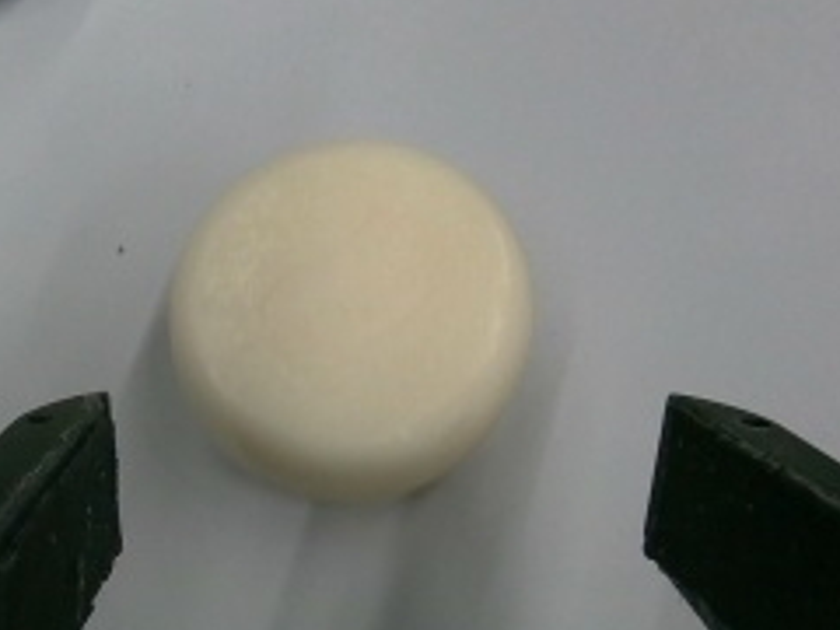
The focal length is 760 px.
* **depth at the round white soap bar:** 131 mm
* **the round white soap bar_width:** 62 mm
